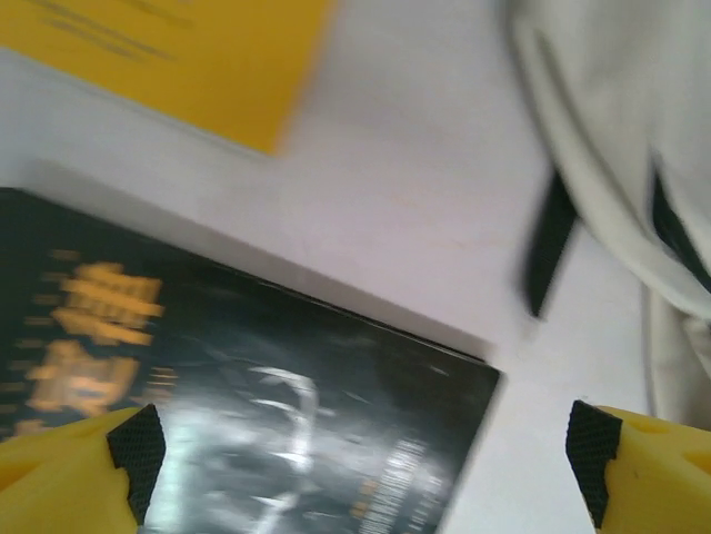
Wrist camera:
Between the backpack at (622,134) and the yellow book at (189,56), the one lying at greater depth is the backpack.
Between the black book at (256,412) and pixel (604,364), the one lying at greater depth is pixel (604,364).
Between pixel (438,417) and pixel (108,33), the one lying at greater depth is pixel (438,417).
